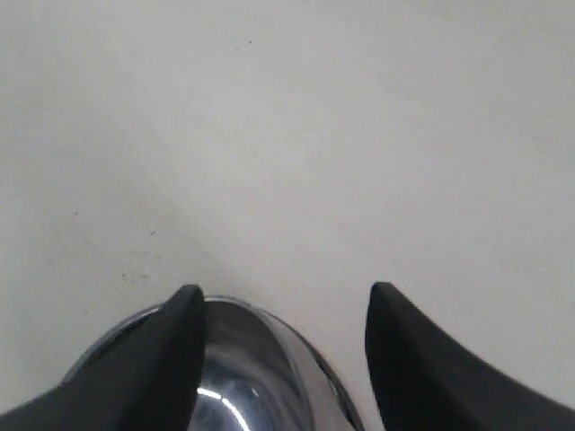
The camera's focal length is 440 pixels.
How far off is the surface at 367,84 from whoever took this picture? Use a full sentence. Along the camera's viewing axis, the surface at 367,84 is 11.5 inches out.
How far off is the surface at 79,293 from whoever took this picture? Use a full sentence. Along the camera's viewing axis, the surface at 79,293 is 11.1 inches out.
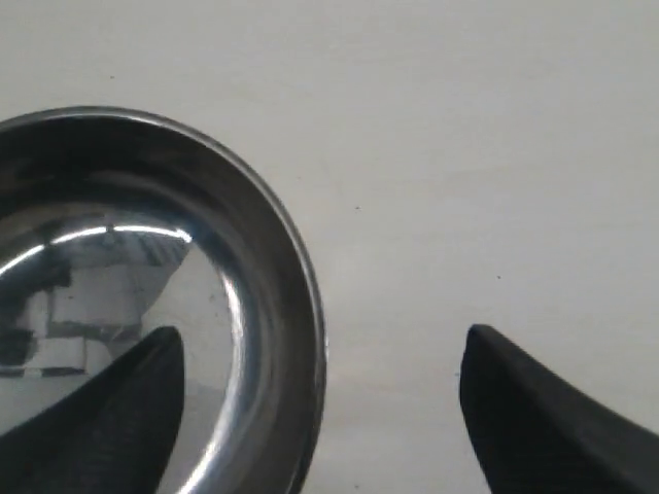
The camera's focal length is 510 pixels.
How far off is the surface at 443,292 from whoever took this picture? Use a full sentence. Along the camera's viewing axis, the surface at 443,292 is 7.4 inches out.
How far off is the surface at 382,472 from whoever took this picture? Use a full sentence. Along the camera's viewing axis, the surface at 382,472 is 6.7 inches out.
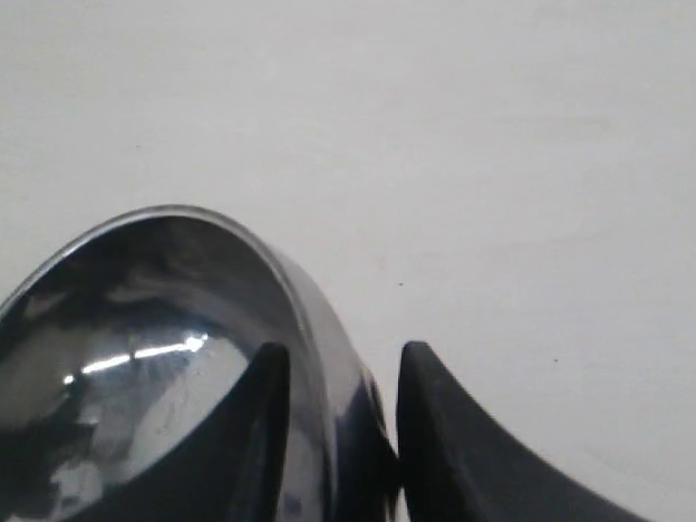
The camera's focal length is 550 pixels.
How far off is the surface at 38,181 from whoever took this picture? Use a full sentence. Along the camera's viewing axis, the surface at 38,181 is 9.3 inches out.
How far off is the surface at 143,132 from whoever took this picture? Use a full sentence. Along the camera's viewing axis, the surface at 143,132 is 9.4 inches out.
